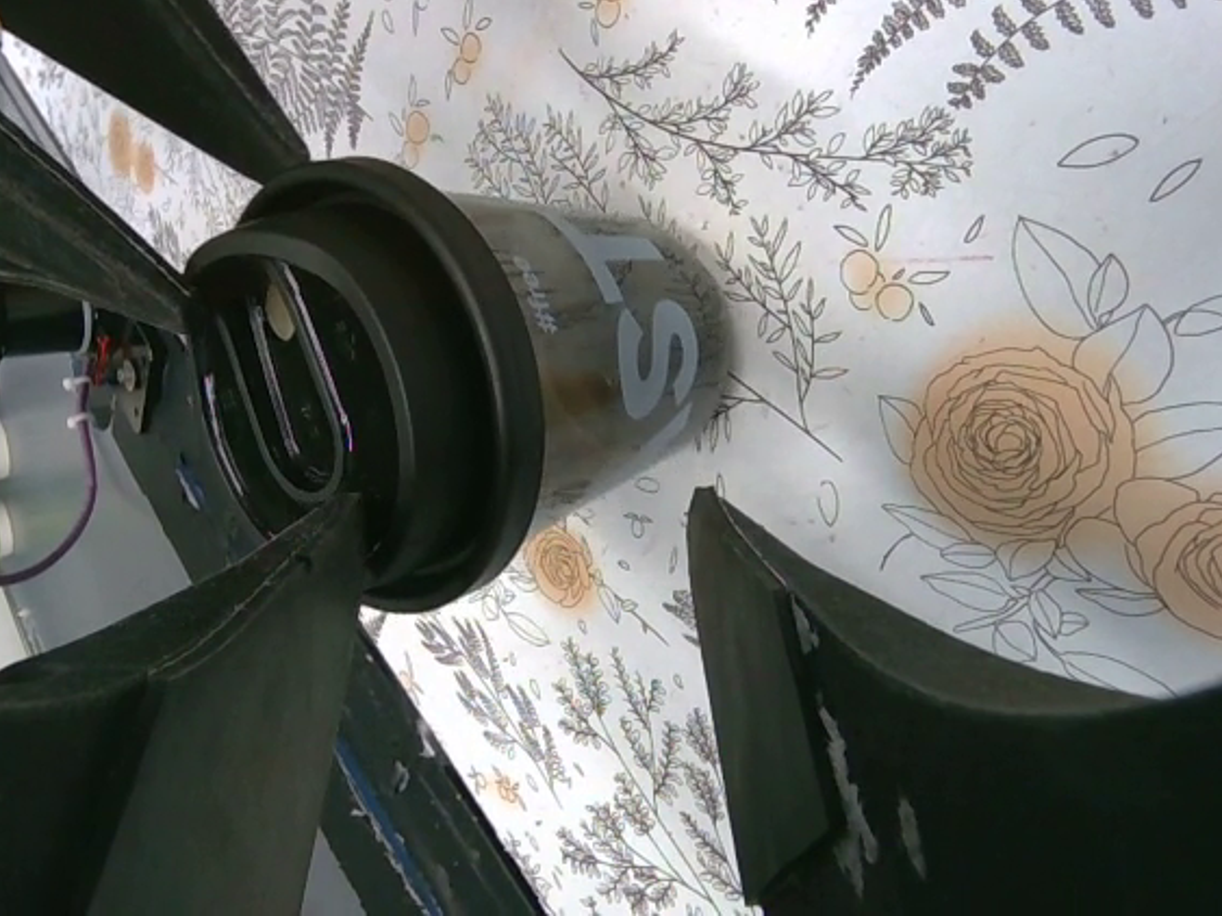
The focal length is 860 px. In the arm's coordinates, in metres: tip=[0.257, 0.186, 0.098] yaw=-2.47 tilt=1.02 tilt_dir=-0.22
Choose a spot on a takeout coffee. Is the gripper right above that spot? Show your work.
Takeout coffee: at (491, 374)
Where the gripper would land: (529, 514)
Gap right in the picture ≈ 0.001 m
Gap up in the picture ≈ 0.026 m
Picture right, in the arm's axes = (cos(yaw), sin(yaw)) = (cos(-2.47), sin(-2.47)) = (-0.783, -0.622)
Picture up, in the arm's axes = (-sin(yaw), cos(yaw)) = (0.622, -0.783)
Move = gap right · picture right + gap up · picture up = 0.001 · (-0.783, -0.622) + 0.026 · (0.622, -0.783) = (0.015, -0.021) m
New position = tip + move = (0.257, 0.186) + (0.015, -0.021) = (0.272, 0.165) m
Distance to move = √(0.015² + (-0.021)²) = 0.026 m
Lined up (within 0.02 m)? 0.026 ≥ 0.02, so no
